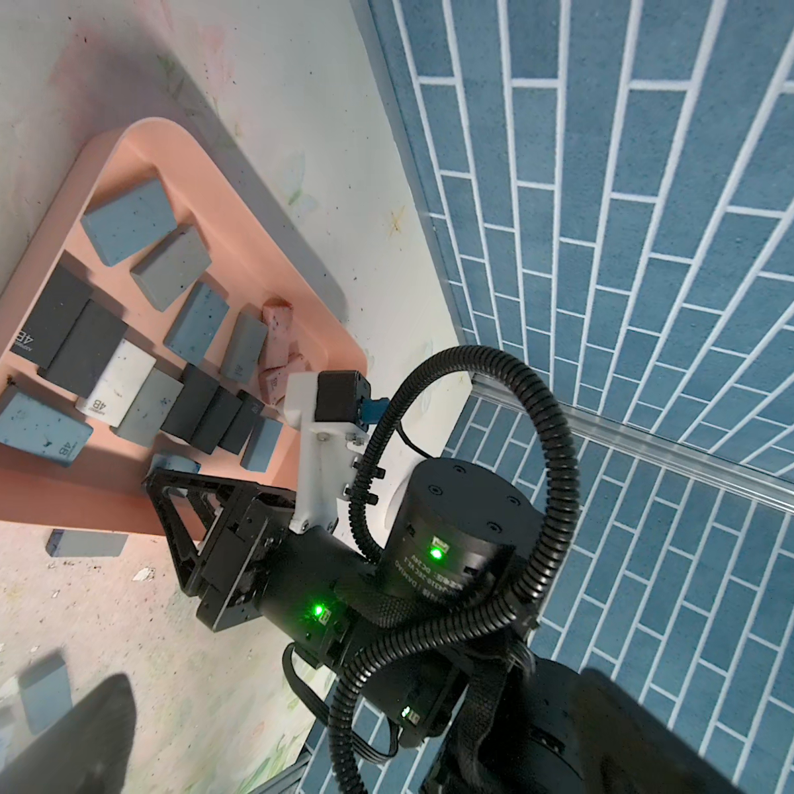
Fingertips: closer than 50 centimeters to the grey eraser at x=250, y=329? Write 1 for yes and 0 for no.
1
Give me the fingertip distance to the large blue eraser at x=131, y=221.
about 23.0 centimeters
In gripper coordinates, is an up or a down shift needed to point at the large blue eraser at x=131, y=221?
up
